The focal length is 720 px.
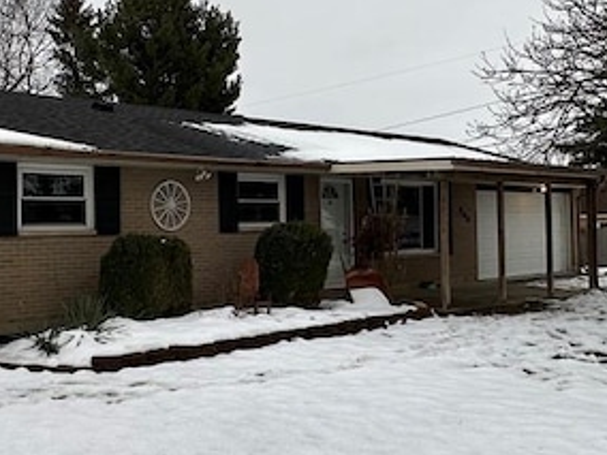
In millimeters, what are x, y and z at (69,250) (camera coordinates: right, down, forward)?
(-3277, 331, 9701)

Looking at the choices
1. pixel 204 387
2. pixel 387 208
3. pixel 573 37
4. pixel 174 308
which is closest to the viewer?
pixel 204 387

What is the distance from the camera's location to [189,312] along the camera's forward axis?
10425 millimetres

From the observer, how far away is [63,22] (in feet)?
90.6

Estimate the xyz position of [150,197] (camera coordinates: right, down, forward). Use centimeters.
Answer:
(-234, -45, 1069)

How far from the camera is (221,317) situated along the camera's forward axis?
397 inches

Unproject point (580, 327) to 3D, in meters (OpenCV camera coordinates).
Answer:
(3.85, 1.41, 10.99)

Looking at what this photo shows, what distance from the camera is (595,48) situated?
39.4 feet

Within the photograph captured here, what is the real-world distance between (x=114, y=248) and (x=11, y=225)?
1433mm

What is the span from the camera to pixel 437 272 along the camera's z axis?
15.9m

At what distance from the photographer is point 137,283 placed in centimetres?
957

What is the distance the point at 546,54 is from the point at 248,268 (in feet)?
20.1

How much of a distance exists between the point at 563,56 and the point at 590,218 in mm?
5453

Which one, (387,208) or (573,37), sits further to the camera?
(387,208)

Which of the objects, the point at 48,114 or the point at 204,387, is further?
the point at 48,114

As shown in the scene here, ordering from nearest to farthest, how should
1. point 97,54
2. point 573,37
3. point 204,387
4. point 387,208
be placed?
point 204,387
point 573,37
point 387,208
point 97,54

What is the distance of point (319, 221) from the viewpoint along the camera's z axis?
13431 mm

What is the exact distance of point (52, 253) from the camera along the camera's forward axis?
375 inches

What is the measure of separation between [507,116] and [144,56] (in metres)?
15.6

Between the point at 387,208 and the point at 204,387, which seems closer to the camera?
the point at 204,387

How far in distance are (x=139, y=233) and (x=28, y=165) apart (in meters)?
1.85

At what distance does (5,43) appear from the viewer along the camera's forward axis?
85.2 feet

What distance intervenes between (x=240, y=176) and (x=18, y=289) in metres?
4.30
